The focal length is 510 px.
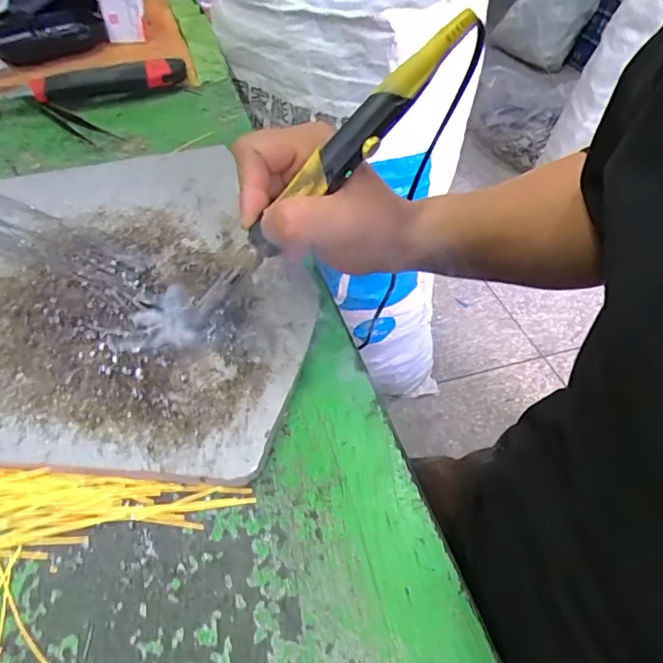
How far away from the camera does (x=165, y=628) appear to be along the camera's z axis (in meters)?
0.20

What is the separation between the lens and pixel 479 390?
3.772 feet

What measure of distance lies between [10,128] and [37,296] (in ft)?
0.81

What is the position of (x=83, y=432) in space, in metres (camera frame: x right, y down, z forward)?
(-0.116, 0.047, 0.238)

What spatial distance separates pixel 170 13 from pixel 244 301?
53.3 centimetres

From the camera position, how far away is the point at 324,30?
505mm

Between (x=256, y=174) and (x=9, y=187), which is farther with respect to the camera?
(x=9, y=187)

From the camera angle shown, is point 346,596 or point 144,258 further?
point 144,258

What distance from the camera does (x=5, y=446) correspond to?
9.08 inches

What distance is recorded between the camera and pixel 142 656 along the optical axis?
19.0 centimetres

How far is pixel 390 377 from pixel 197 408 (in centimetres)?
83.5

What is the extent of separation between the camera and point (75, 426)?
24.0 centimetres

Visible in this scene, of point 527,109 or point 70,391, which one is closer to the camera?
point 70,391

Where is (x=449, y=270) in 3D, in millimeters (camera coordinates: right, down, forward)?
(77, -40, 331)

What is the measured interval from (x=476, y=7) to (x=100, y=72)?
41.5 centimetres

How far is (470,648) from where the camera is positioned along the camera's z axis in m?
0.20

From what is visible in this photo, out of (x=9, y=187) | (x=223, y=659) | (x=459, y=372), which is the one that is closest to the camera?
(x=223, y=659)

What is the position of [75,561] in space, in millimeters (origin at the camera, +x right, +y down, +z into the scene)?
(-106, 95, 210)

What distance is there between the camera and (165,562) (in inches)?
8.40

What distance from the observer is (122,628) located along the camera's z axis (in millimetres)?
196

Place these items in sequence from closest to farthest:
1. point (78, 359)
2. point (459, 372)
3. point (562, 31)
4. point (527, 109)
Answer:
point (78, 359), point (459, 372), point (527, 109), point (562, 31)

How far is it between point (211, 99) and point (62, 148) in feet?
0.49

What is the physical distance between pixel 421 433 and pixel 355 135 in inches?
34.97
